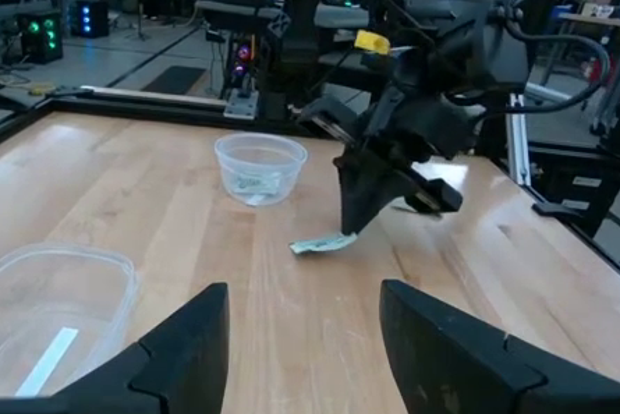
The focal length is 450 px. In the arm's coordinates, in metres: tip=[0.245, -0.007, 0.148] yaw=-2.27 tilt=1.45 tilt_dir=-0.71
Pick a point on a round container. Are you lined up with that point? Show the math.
Round container: at (251, 177)
Going straight down, the gripper lands: below the image
Gap right in the image ~ -0.010 m
Gap up in the image ~ 0.376 m
Image right, in the arm's axes = (cos(yaw), sin(yaw)) = (cos(-2.27), sin(-2.27)) = (-0.644, -0.765)
Image up, in the arm's axes = (-sin(yaw), cos(yaw)) = (0.765, -0.644)
Move = gap right * image right + gap up * image up = -0.010 * (-0.644, -0.765) + 0.376 * (0.765, -0.644) = (0.294, -0.234) m
Goal = tip + move = (0.245, -0.007) + (0.294, -0.234) = (0.539, -0.241) m
Length of the move = sqrt(0.294**2 + (-0.234)**2) = 0.376 m
Lined up (within 0.02 m)? 0.376 >= 0.02, so no
